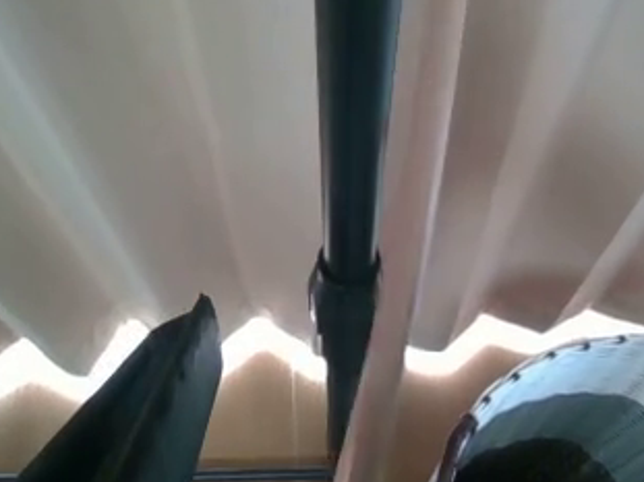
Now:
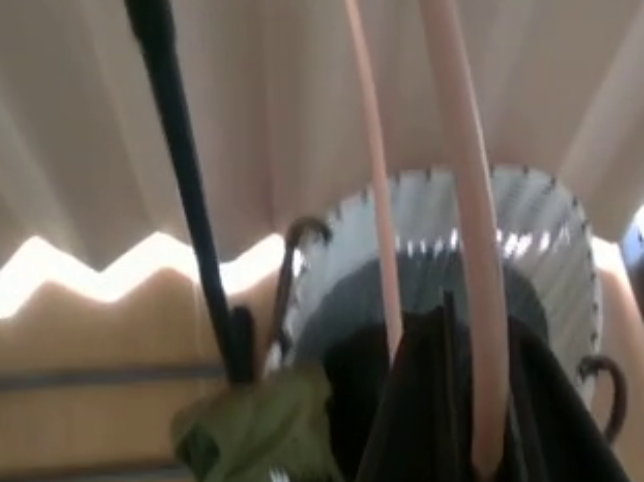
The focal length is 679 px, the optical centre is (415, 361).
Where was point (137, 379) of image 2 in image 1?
[232, 474]
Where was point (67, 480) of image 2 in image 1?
out of view
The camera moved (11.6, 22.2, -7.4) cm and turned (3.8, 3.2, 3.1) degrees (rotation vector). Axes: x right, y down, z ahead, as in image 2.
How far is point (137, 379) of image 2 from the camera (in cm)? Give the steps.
In image 1: (232, 474)
Lens distortion: small
Without the rotation = (232, 474) rotated by (-3.8, -3.2, -3.1) degrees = (196, 534)
Shift in y = 534 − 379 = 155 px
Pixels from centre = 534 − 361 = 173 px
Depth = (focal length × move down − pixels from centre × move ahead) / shift = (679 × 22.2 − 173 × (-7.4)) / 155 = (15073.8 − (-1280.2)) / 155 = 16354 / 155 = 105.5 cm
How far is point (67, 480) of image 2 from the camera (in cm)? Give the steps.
In image 1: out of view, so can't triangulate
Estimated depth ≈ 98.6 cm
